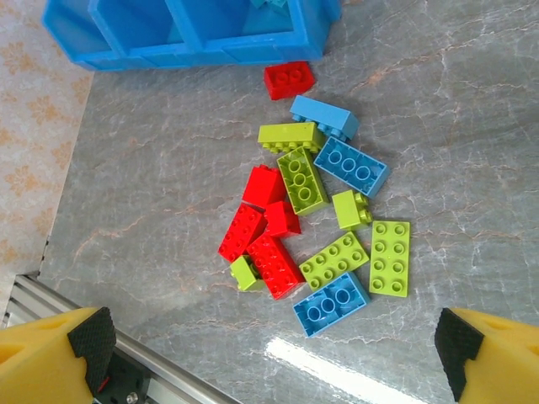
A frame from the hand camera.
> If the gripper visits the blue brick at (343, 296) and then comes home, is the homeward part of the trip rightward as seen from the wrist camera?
no
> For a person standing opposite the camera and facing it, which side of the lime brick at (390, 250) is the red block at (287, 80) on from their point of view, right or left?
right
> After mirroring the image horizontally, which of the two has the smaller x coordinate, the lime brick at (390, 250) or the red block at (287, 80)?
the lime brick
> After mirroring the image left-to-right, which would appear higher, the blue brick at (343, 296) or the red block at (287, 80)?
the red block
